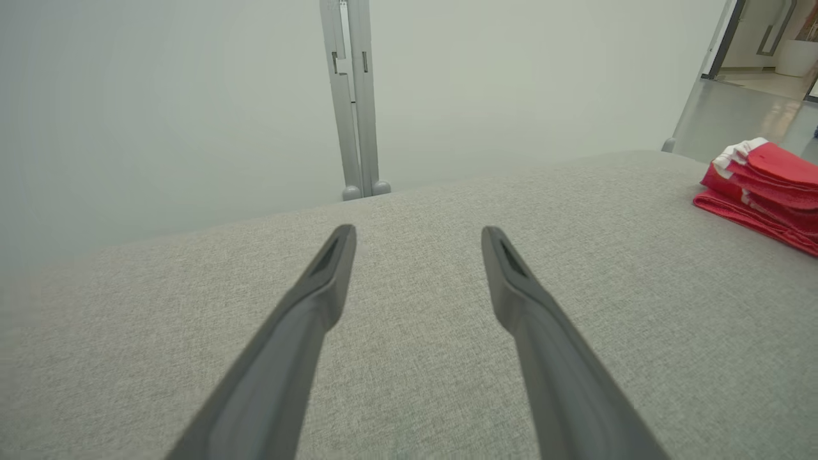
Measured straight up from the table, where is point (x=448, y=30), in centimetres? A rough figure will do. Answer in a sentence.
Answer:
It's 17 centimeters up.
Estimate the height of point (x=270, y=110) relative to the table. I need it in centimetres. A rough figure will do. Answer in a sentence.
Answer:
Its height is 5 centimeters.
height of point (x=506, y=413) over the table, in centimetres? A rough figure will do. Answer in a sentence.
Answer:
It's 0 centimeters up.
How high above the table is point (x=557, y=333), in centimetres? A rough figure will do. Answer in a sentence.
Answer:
Its height is 12 centimeters.
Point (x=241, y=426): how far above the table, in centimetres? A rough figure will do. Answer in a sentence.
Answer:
It's 13 centimeters up.
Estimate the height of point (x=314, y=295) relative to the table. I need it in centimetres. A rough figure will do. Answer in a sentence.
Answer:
It's 13 centimeters up.
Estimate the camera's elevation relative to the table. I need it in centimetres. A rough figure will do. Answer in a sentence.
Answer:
The camera is at 18 centimeters.
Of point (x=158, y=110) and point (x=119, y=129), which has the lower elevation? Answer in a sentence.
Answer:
Point (x=119, y=129) is lower.
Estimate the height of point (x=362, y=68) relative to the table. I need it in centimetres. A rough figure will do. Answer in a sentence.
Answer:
Its height is 11 centimeters.
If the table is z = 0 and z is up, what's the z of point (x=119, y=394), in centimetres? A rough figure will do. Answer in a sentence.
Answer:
It's 0 centimeters up.
